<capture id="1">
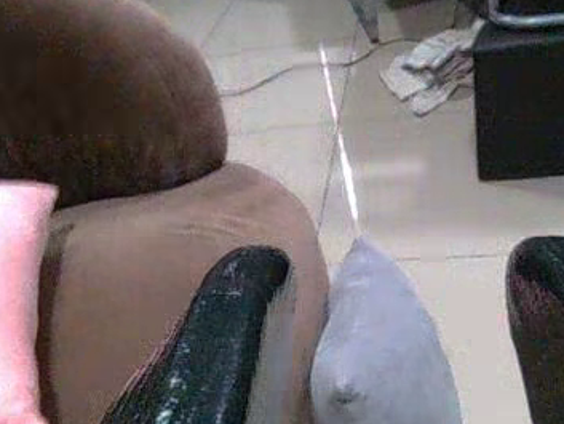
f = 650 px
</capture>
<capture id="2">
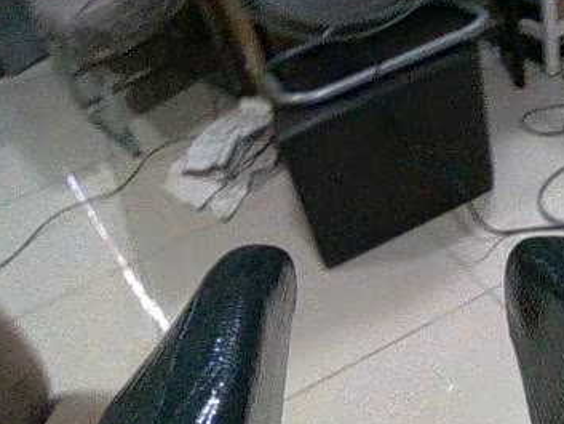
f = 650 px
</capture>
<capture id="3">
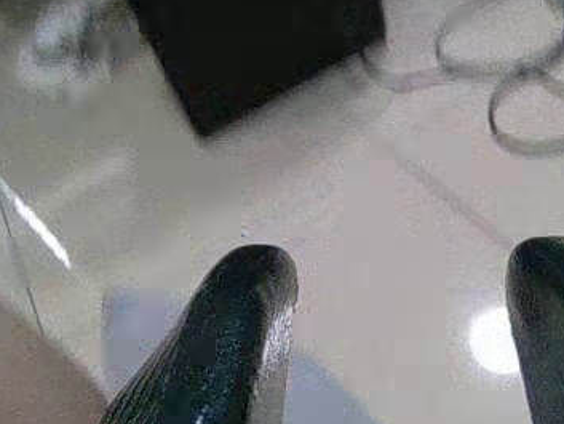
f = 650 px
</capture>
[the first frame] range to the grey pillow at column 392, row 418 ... 22.2 inches
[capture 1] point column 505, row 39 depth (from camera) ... 44.7 inches
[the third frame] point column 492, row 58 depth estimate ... 39.9 inches
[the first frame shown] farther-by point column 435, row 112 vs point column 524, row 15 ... 16.1 inches
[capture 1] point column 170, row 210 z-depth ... 32.8 inches
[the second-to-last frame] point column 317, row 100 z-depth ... 41.5 inches
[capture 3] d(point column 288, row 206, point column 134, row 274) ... 9.0 inches
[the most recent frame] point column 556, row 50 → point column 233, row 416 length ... 41.7 inches
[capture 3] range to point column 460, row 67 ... 40.2 inches
